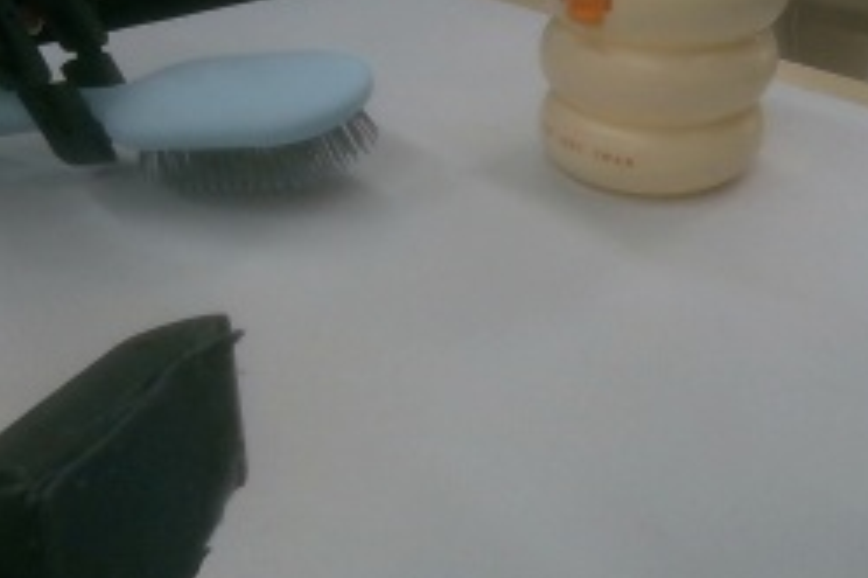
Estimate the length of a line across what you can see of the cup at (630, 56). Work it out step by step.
Real size ≈ 9.6 cm
Edges: (544, 56), (778, 56)
Size in pixels = 778 - 544 = 234 px
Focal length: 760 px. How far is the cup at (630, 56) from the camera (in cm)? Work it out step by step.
Distance from the camera = focal length × real size / size in pixels = 760 × 9.6 / 234 = 31.2 cm
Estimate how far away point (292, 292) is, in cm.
27.4
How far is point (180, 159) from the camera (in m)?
0.336
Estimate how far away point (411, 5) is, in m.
0.573
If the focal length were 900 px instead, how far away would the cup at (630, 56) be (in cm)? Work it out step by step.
Distance from the camera = focal length × real size / size in pixels = 900 × 9.6 / 234 = 36.9 cm
